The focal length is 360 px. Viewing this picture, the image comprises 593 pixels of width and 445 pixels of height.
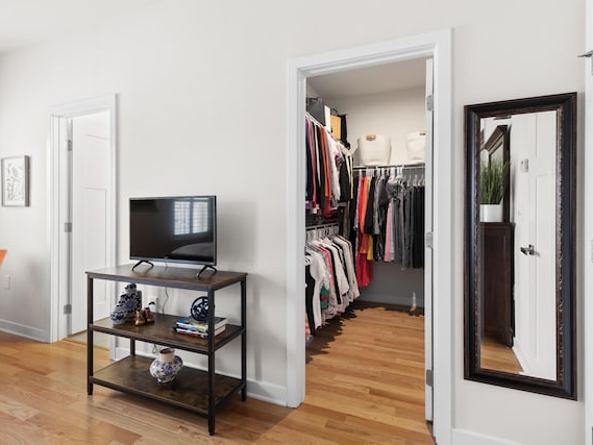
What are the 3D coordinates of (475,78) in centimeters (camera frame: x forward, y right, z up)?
(176, 87, 70)

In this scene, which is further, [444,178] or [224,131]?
[224,131]

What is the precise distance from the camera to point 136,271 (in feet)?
7.51

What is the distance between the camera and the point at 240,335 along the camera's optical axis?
223 centimetres

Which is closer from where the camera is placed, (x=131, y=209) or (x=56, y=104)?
(x=131, y=209)

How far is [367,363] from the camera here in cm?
281

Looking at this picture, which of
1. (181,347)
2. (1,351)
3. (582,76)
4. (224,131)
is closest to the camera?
(582,76)

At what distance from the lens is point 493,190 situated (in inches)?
68.6

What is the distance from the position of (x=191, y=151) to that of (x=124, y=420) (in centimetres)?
171

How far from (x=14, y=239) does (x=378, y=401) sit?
3.63 metres

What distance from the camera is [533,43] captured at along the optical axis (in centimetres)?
166

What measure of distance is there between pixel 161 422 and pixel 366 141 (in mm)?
3518

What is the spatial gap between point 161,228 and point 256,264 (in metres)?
0.67

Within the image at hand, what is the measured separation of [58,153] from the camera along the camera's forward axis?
3.22m

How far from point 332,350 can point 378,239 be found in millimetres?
1467

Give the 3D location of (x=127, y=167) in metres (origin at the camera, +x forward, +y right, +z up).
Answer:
(2.73, -1.31, 0.43)

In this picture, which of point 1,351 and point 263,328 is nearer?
point 263,328

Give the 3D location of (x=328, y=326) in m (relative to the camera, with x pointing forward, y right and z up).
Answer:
(3.66, 0.33, -1.07)

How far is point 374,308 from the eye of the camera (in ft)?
14.1

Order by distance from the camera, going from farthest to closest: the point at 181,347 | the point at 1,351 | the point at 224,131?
the point at 1,351, the point at 224,131, the point at 181,347

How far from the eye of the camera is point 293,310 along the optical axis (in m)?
2.18

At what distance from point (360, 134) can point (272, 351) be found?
324 centimetres

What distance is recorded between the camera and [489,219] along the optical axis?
176cm
